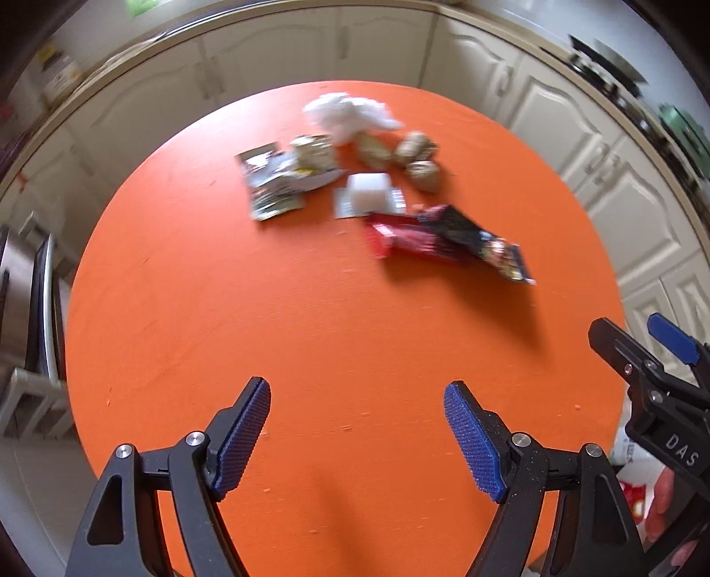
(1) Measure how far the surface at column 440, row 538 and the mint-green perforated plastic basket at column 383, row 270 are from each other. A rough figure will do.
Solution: Can't see any mint-green perforated plastic basket
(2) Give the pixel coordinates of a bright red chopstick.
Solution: No bright red chopstick in this image
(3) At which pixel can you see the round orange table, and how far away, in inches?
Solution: column 311, row 355, 8 inches
